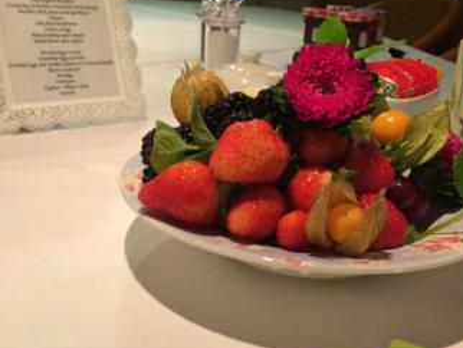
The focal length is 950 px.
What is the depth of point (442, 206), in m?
0.582
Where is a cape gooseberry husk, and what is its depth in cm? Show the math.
Location: (340, 199)
Opposite edges: (312, 204), (377, 235)
Size in pixels = √((377 − 312)² + (235 − 204)²) = 72 px
Physical size ≈ 3.7 cm
Depth = focal length × physical size ÷ size in pixels = 950 × 3.7 ÷ 72 = 48.8 cm
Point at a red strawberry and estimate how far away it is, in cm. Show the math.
Location: (249, 153)
Opposite edges: (210, 160), (288, 147)
Size in pixels = √((288 − 210)² + (160 − 147)²) = 79 px
Physical size ≈ 4.2 cm
Depth = focal length × physical size ÷ size in pixels = 950 × 4.2 ÷ 79 = 50.5 cm
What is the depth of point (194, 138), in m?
0.546
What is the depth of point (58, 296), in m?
0.516
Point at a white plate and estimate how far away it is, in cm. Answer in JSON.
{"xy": [332, 265], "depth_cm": 48.8}
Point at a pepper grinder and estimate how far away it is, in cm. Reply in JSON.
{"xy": [220, 17], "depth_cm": 97.3}
